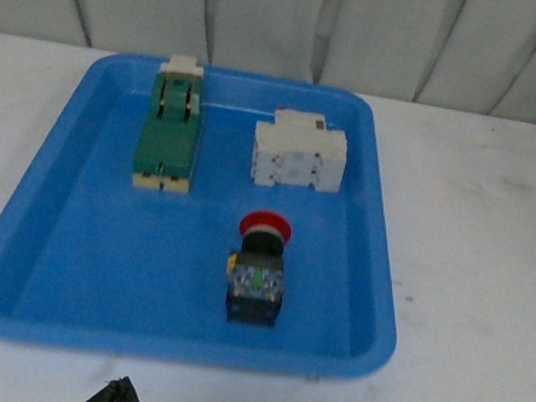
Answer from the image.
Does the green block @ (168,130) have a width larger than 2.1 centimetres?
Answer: Yep.
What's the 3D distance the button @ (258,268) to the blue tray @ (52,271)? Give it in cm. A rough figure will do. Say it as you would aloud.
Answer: Fourteen centimetres.
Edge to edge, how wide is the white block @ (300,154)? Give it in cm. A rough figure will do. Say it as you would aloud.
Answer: Eight centimetres.
